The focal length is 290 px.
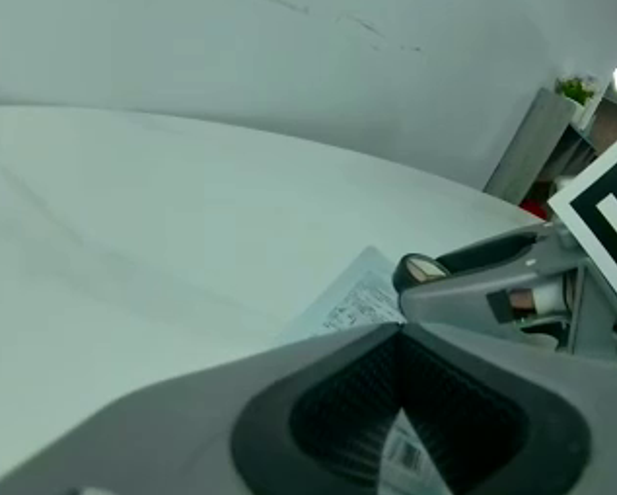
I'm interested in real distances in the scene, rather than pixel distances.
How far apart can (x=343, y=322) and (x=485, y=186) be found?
88.6 centimetres

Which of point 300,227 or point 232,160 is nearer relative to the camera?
point 300,227

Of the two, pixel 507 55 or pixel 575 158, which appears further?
pixel 575 158

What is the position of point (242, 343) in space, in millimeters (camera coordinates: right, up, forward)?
(-37, -53, 167)

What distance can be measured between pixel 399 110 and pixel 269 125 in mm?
243

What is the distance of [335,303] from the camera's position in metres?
0.202

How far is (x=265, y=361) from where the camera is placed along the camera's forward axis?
0.090m

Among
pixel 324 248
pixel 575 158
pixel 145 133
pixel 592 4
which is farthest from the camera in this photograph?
pixel 575 158

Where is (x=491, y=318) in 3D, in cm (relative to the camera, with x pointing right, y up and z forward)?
(10.5, -4.8, 15.5)

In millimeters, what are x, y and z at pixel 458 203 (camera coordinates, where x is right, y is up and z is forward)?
(221, 60, 393)

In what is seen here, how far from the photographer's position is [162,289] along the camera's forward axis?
0.177 m

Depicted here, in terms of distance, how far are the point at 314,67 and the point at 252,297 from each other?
1.050 ft

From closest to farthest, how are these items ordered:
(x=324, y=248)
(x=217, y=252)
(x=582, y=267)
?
(x=582, y=267) → (x=217, y=252) → (x=324, y=248)

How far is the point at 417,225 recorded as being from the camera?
0.310 m

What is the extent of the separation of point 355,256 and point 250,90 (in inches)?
10.18

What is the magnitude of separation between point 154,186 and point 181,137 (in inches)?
3.74

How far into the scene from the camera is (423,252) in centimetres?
27.2

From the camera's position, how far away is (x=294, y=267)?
0.219 m

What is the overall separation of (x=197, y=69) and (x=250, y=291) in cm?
27.1

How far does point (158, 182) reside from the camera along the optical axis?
242 mm

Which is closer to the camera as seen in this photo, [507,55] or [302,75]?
[302,75]

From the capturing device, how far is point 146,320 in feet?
0.526

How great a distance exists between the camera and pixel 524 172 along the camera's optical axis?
28.06 inches
